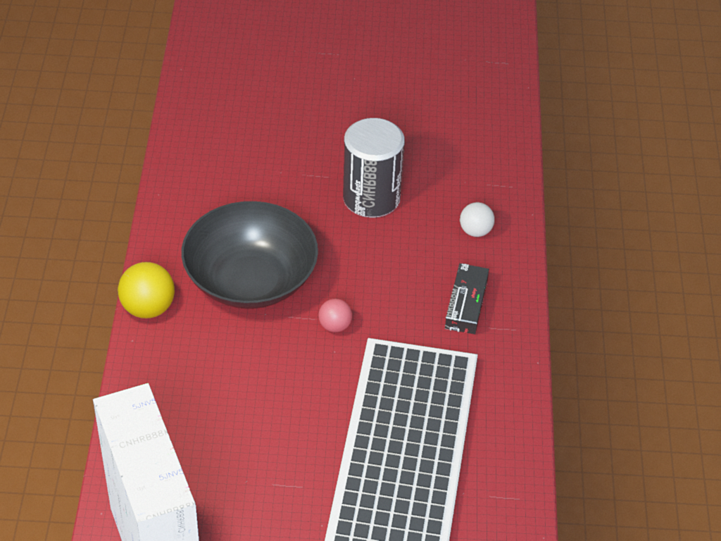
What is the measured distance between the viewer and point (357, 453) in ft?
5.85

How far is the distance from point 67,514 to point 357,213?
2.494ft

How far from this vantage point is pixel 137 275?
74.03 inches

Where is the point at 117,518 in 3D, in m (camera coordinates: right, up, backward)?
(-0.258, -0.264, -1.704)

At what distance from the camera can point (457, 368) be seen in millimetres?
1869

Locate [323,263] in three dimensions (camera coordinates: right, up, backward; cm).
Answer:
(-4.6, 0.8, -198.8)

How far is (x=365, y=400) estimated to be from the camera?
1830mm

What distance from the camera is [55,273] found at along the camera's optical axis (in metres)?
2.78

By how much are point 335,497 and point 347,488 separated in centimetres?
1.7

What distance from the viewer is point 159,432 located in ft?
5.15

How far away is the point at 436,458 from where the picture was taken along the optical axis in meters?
1.78

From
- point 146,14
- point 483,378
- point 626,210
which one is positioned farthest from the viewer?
point 146,14

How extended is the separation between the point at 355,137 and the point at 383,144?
1.42 inches

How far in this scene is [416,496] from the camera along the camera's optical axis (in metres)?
1.75

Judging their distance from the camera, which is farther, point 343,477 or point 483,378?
point 483,378

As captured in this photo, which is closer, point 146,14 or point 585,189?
point 585,189

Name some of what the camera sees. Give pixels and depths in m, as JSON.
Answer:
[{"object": "ball", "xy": [146, 290], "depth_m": 1.875}, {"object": "bowl", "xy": [249, 253], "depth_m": 1.989}]

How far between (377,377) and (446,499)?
0.588ft
